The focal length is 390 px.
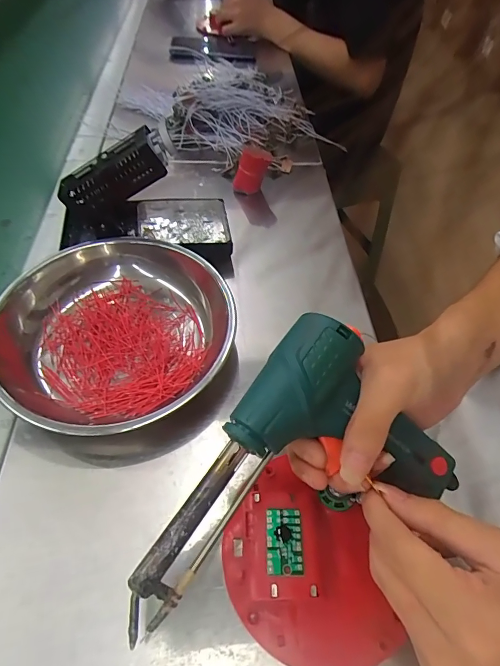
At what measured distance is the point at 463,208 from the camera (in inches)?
47.96

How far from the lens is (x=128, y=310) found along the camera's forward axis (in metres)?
0.36

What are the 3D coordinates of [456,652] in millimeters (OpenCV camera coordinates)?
(81, 126, 154)

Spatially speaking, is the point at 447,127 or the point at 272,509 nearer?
the point at 272,509

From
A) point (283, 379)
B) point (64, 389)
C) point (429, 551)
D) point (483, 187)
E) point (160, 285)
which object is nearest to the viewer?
point (429, 551)

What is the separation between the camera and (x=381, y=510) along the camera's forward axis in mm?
205

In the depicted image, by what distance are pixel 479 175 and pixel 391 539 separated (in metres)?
1.27

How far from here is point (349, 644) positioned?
226 mm

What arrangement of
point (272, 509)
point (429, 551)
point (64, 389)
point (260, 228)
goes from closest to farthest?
point (429, 551) → point (272, 509) → point (64, 389) → point (260, 228)

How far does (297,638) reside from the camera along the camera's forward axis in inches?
8.87

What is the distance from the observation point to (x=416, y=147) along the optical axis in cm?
102.7

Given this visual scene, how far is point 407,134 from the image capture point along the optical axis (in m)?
0.97

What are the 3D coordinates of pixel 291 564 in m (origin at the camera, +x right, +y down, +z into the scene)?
(0.024, 0.138, 0.233)

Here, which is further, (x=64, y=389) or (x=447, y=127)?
(x=447, y=127)

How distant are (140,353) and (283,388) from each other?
160mm

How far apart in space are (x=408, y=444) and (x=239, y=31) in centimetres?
86.2

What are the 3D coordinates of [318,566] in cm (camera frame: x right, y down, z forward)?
(4.1, 14.0, 23.5)

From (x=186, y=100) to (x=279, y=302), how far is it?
29.2 centimetres

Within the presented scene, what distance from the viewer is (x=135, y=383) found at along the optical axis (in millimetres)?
313

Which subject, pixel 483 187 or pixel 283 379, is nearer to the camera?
pixel 283 379

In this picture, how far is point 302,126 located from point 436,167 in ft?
2.34

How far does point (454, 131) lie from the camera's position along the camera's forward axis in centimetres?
103.2

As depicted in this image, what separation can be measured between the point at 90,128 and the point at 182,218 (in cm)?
24.8
